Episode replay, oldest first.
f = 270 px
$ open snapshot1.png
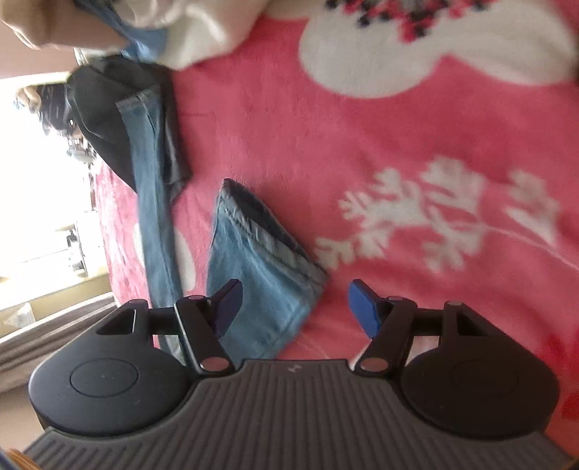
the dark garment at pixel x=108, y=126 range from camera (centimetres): 31.3
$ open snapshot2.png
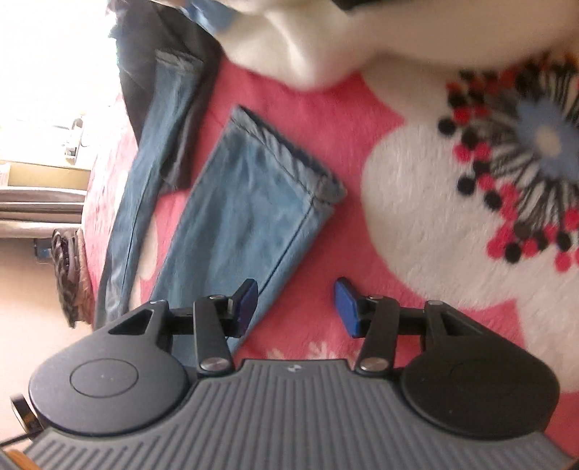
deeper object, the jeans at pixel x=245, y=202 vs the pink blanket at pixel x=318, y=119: jeans
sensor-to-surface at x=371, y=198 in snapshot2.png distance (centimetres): 13.0
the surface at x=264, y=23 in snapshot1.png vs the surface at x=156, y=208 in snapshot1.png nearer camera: surface at x=264, y=23 in snapshot1.png
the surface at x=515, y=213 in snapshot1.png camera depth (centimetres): 10.9
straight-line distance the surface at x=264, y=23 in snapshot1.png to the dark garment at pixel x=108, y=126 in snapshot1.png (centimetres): 29.0
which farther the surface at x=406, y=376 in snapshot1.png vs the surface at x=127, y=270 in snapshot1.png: surface at x=127, y=270 in snapshot1.png
